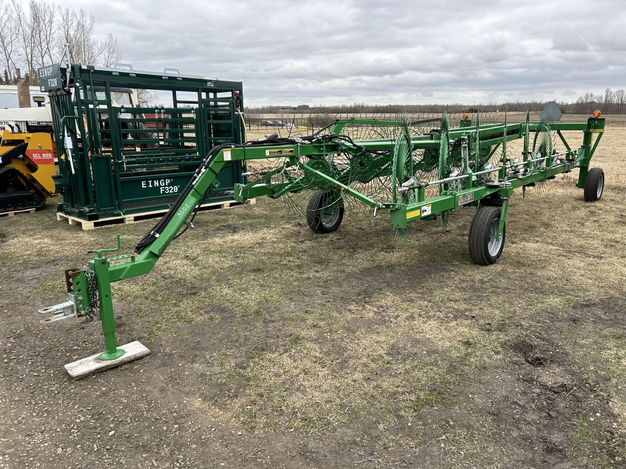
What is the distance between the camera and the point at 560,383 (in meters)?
3.05

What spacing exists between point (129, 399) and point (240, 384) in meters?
0.71

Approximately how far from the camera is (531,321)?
3963mm

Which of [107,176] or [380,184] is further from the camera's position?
[107,176]

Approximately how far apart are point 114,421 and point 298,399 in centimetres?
110

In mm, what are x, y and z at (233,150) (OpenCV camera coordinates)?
(-687, -733, 4016)

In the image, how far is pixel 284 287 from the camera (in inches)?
190

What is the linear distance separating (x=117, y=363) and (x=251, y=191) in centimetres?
248

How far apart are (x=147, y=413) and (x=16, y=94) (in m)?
17.4

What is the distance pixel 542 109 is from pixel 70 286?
7313 millimetres

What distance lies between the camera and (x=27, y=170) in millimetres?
8352

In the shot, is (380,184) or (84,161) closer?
(380,184)

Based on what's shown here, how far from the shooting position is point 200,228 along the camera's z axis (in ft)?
24.0

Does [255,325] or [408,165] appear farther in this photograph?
[408,165]

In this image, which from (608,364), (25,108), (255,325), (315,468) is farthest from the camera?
(25,108)

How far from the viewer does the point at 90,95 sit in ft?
23.8

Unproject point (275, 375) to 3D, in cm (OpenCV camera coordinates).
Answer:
(-26, 97, 319)

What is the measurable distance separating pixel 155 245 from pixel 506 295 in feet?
10.8

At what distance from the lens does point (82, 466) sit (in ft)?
7.83

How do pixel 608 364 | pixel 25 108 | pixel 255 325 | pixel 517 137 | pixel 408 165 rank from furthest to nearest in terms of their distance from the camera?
pixel 25 108
pixel 517 137
pixel 408 165
pixel 255 325
pixel 608 364

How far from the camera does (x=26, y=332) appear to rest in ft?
12.6

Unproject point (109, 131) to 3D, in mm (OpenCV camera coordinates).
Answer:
(-3265, -1652, 7395)

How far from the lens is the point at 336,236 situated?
6754 millimetres
